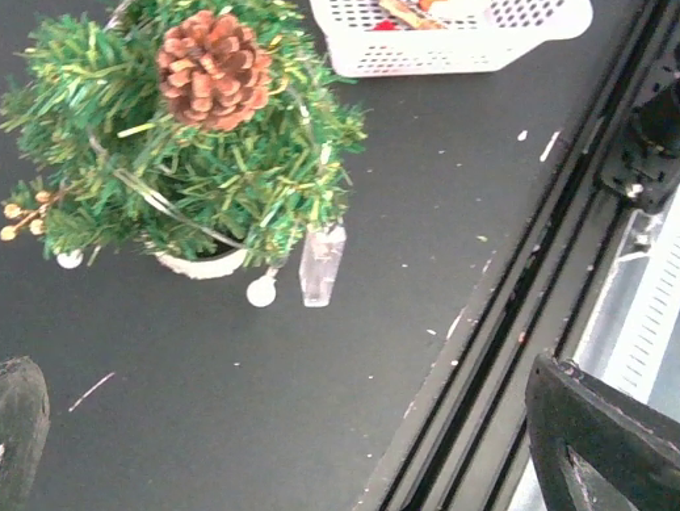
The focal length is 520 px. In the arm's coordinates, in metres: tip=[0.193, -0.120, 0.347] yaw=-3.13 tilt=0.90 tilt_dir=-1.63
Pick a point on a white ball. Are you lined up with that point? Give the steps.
White ball: at (261, 292)
Where the gripper would land if lowered vertically: (252, 439)
Gap right in the image ≈ 0.003 m
Gap up in the image ≈ 0.116 m
Image right, in the arm's axes = (cos(yaw), sin(yaw)) = (cos(-3.13), sin(-3.13)) = (-1.000, -0.012)
Image up, in the arm's axes = (-sin(yaw), cos(yaw)) = (0.012, -1.000)
Move = gap right × image right + gap up × image up = 0.003 × (-1.000, -0.012) + 0.116 × (0.012, -1.000) = (-0.002, -0.116) m
Goal = tip + move = (0.193, -0.120) + (-0.002, -0.116) = (0.191, -0.236) m
Length of the move = √((-0.002)² + (-0.116)²) = 0.116 m
Lined up (within 0.02 m)? 0.116 ≥ 0.02, so no
